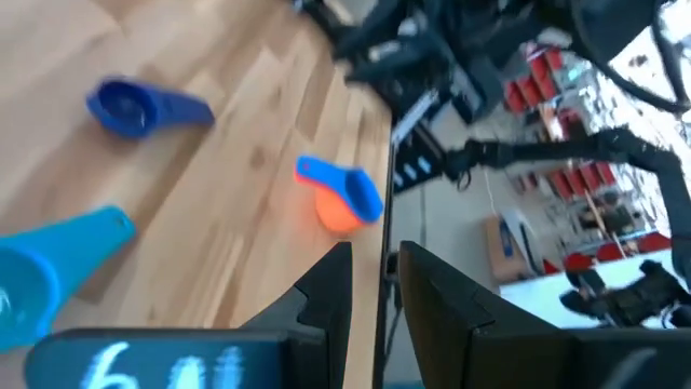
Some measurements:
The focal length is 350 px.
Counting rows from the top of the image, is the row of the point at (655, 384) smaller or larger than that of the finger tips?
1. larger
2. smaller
1
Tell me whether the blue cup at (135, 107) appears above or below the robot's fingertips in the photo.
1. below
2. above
2
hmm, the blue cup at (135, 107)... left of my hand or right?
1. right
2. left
2
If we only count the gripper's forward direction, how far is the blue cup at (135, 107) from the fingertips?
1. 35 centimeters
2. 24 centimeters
2
